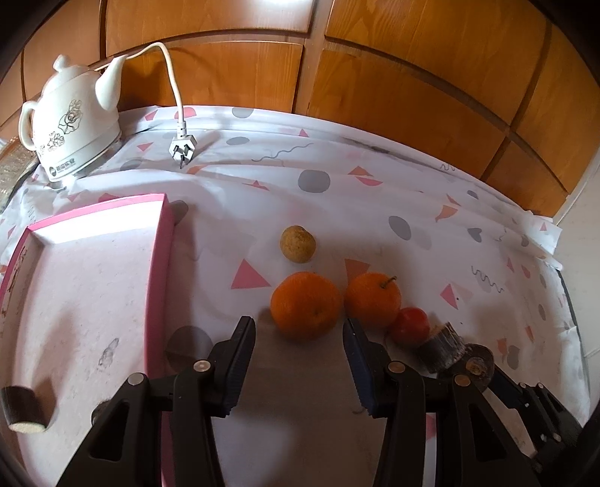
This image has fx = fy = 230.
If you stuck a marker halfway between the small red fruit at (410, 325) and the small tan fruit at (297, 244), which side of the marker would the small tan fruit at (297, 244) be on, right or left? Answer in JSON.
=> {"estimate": "left"}
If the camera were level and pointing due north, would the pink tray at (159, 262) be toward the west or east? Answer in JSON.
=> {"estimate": "west"}
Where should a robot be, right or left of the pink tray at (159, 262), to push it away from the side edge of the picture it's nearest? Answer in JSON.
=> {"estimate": "left"}
